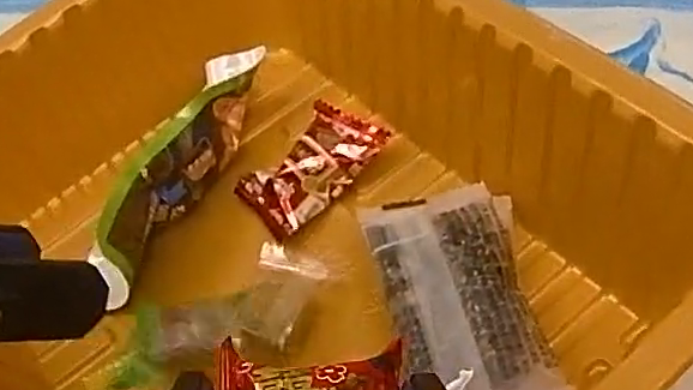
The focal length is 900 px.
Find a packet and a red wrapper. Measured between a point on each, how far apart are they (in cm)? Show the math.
Packet: pixel (173, 169), depth ~ 31.9 cm
Red wrapper: pixel (339, 143), depth ~ 32.0 cm
Gap across the image ~ 6.0 cm
Depth gap = 32.0 - 31.9 = 0.1 cm
Distance = sqrt(gap across the image**2 + depth gap**2) = sqrt(6.0**2 + 0.1**2) = 6.0 cm
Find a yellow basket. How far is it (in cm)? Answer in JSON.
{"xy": [652, 219], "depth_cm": 23.3}
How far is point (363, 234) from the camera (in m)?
0.279
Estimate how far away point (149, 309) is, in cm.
30.1
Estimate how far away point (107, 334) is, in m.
0.306
